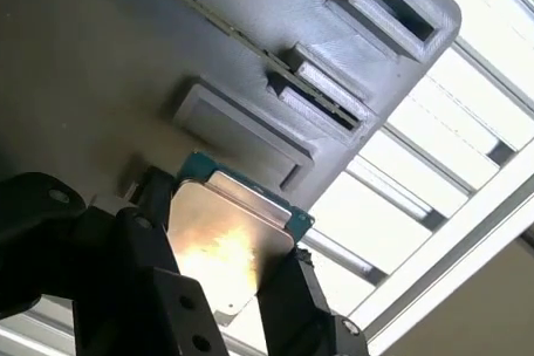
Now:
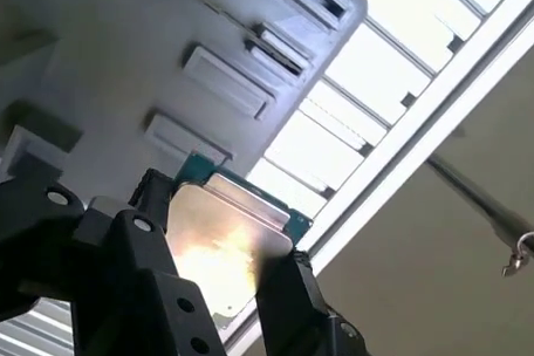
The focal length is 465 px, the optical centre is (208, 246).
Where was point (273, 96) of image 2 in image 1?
[309, 155]
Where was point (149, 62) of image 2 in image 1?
[122, 106]
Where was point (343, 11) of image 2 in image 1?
[432, 31]
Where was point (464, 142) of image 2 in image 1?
hidden
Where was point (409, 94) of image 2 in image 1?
[503, 144]
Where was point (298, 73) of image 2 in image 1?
[350, 125]
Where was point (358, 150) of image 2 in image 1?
[424, 221]
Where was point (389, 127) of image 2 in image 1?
[472, 192]
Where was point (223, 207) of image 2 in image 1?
moved
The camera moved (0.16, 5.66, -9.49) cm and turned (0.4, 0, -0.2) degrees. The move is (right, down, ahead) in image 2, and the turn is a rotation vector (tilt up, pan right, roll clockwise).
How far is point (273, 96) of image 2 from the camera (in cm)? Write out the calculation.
Match in image 1: (309, 155)
Lens distortion: small
With the camera's turn undone = (309, 155) rotated by (-0.4, 0, 0.2) degrees = (309, 159)
Parallax in y = 159 − 96 = 63 px
Pixels from centre = 159 − 246 = -87 px
Depth = (focal length × move down − pixels from centre × move ahead) / parallax = (465 × 5.66 − (-87) × (-9.49)) / 63 = (2631.9 − 825.63) / 63 = 1806.27 / 63 = 28.7 cm
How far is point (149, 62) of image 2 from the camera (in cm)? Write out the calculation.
Match in image 1: (122, 106)
Lens distortion: small
With the camera's turn undone = (122, 106) rotated by (-0.4, 0, 0.2) degrees = (123, 109)
Parallax in y = 109 − 62 = 47 px
Pixels from centre = 109 − 246 = -137 px
Depth = (focal length × move down − pixels from centre × move ahead) / parallax = (465 × 5.66 − (-137) × (-9.49)) / 47 = (2631.9 − 1300.13) / 47 = 1331.77 / 47 = 28.3 cm
